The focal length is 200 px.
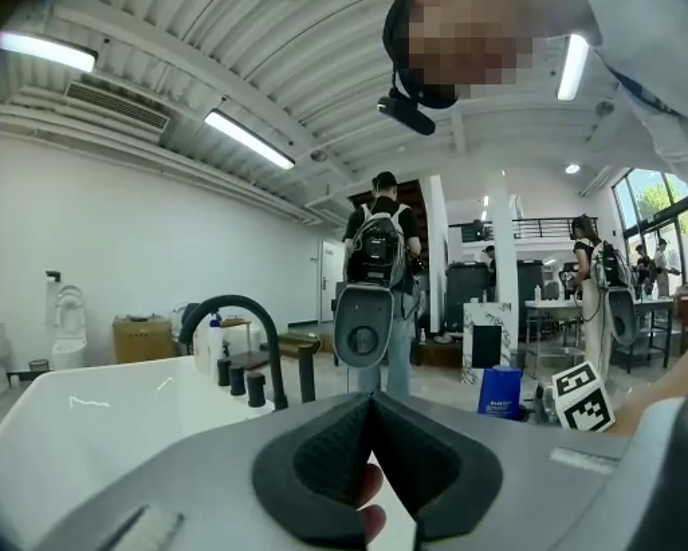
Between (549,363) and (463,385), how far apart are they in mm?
1087

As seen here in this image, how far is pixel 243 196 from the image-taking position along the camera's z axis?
122.88 inches

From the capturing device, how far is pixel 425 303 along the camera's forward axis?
2910mm

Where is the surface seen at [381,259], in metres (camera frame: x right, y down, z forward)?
(0.217, -0.096, 1.165)

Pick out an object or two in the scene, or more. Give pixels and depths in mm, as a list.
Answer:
- black arched faucet (275, 349): 450 mm

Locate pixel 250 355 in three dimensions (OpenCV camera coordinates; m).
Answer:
(-0.736, 0.603, 1.446)

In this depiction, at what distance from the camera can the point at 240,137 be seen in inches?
73.70

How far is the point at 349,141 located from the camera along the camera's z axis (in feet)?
8.046

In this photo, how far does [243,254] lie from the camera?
3.323 metres

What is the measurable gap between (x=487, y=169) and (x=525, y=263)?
4.282ft

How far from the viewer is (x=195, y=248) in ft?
8.701

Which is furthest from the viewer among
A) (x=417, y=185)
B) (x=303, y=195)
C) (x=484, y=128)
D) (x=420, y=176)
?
(x=303, y=195)

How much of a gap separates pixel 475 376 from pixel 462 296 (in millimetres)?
1082

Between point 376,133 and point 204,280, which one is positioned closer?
point 376,133

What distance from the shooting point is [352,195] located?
3409mm

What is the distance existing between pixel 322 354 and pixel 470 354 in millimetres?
2187

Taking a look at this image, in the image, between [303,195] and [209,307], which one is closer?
[209,307]

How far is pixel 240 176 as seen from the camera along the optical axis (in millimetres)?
3153
